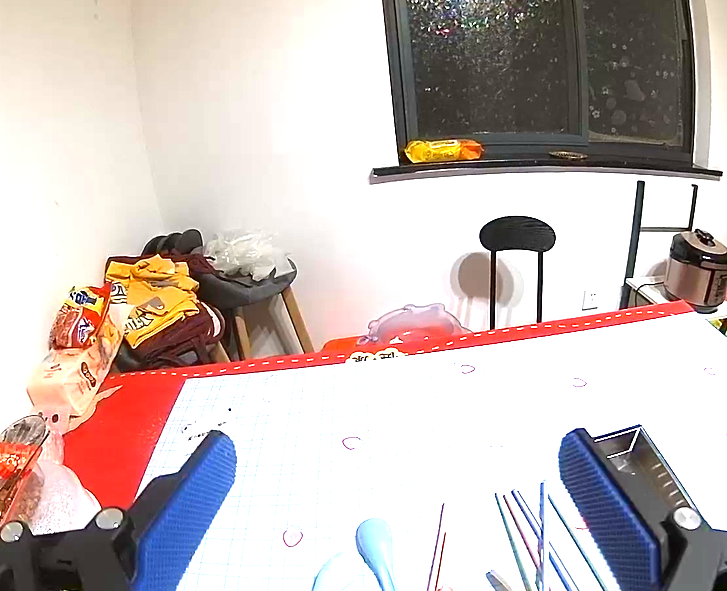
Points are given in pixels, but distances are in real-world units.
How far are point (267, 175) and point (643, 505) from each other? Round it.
1.35 meters

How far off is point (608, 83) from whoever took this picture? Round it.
1.24 meters

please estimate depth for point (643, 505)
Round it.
0.06 meters

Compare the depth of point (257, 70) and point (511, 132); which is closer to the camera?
point (257, 70)

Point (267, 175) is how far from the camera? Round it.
1.28 meters

